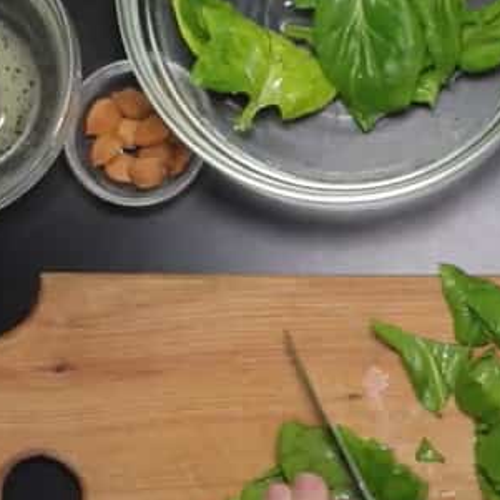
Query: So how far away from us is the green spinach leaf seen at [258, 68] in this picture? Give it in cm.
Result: 73.3 centimetres
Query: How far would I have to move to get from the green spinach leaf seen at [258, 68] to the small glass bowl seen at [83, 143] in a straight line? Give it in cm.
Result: 9.0 centimetres
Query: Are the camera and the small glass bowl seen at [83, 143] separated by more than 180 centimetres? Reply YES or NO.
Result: NO
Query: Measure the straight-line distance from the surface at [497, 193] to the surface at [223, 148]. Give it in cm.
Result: 12.0 centimetres
